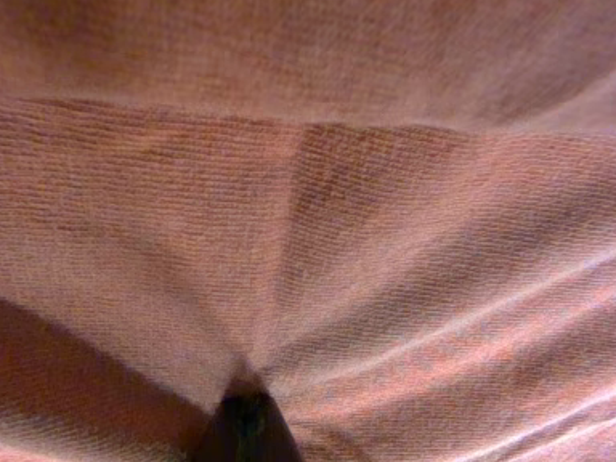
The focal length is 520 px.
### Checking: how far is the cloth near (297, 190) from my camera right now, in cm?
Its depth is about 7.1 cm.

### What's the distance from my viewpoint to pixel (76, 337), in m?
Estimated at 0.076 m.

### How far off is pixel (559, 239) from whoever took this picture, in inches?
Pixel (559, 239) sits about 3.6 in away.

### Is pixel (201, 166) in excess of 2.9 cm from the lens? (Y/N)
Y

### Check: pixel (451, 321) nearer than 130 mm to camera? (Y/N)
Y

